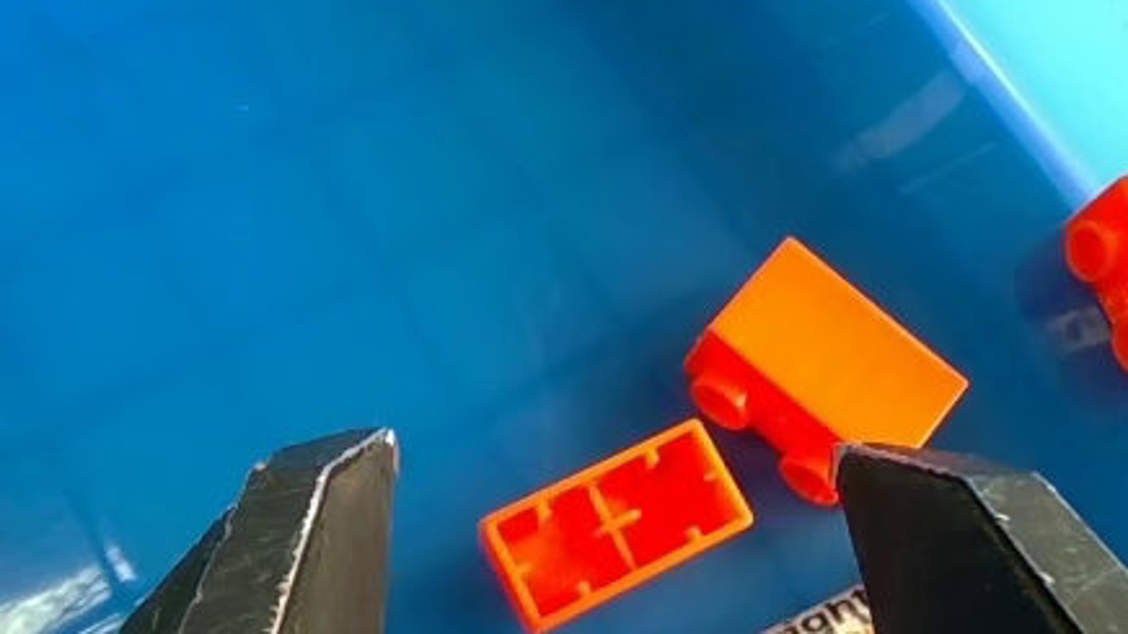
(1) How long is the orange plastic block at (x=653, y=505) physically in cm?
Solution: Measured end to end, the orange plastic block at (x=653, y=505) is approximately 3.6cm.
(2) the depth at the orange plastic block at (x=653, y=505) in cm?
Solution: The orange plastic block at (x=653, y=505) is at a depth of 15.4cm.
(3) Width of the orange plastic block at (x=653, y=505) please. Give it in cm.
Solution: The estimated width of the orange plastic block at (x=653, y=505) is 1.9cm.
